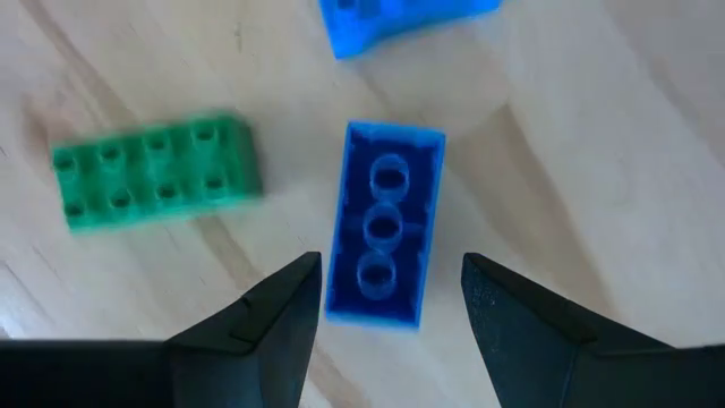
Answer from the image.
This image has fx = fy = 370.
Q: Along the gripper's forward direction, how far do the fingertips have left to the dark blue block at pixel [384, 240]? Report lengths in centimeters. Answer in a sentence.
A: Along where the gripper points, the separation between its tips and the dark blue block at pixel [384, 240] is 0.9 centimeters.
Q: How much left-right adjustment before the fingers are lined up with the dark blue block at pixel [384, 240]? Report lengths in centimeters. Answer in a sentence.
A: The left-right offset of the dark blue block at pixel [384, 240] with respect to the end effector is 0.4 centimeters left.
